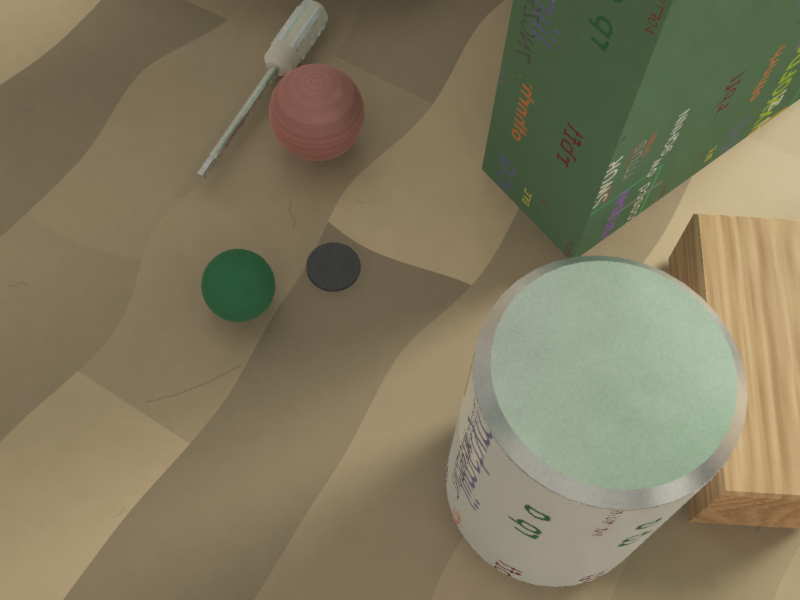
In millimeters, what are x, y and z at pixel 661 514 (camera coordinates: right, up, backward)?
(70, -57, -262)

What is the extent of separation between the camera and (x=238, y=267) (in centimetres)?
36.4

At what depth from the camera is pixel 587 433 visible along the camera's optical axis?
25.3cm

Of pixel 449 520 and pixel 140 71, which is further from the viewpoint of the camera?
pixel 140 71

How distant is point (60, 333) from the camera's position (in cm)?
38.1

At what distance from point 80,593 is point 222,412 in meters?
0.079

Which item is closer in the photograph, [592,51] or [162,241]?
[592,51]

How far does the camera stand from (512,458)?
25.3 cm

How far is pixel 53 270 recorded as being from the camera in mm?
393

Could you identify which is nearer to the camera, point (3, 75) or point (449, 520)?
point (449, 520)

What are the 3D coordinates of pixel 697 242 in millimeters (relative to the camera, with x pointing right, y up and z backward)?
(111, 21, -366)

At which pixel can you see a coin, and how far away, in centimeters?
(333, 267), 39.6 centimeters

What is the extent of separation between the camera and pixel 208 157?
1.341 ft

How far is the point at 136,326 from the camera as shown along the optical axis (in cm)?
38.3

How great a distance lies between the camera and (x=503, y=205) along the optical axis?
414mm

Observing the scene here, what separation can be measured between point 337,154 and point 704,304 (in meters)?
0.184

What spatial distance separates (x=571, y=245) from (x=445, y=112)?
0.089 m

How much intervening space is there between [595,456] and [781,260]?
0.155 m
